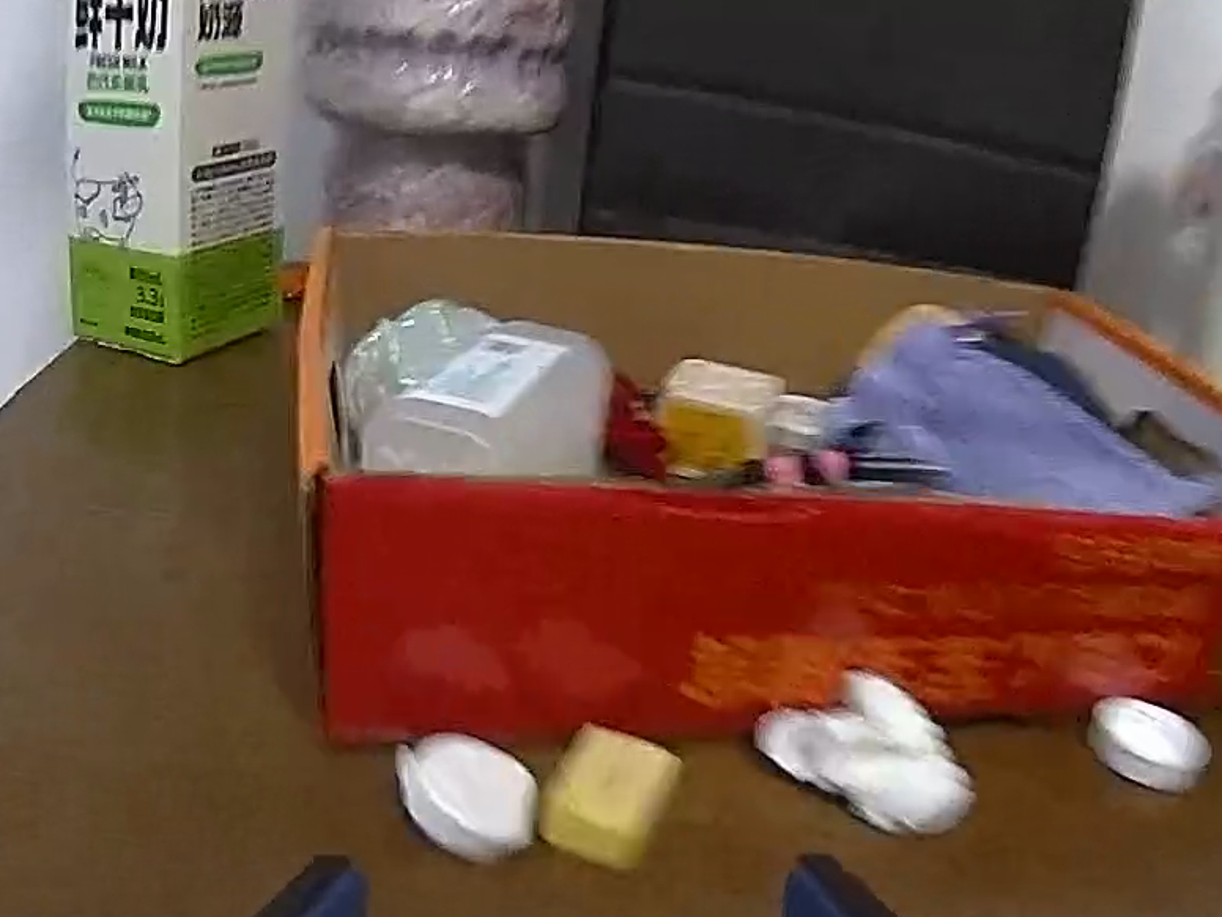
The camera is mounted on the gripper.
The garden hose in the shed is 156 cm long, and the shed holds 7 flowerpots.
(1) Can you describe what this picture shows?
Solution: An open cardboard box full of assorted items sits on a brown surface, with a few small white and yellow objects in front of it and a carton behind it to the left.
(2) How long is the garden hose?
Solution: The garden hose is 156 cm long.
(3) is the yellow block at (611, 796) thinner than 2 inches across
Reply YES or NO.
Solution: YES
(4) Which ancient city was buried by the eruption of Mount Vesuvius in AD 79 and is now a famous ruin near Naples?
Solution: Pompeii
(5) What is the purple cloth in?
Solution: The purple cloth is in the open box.
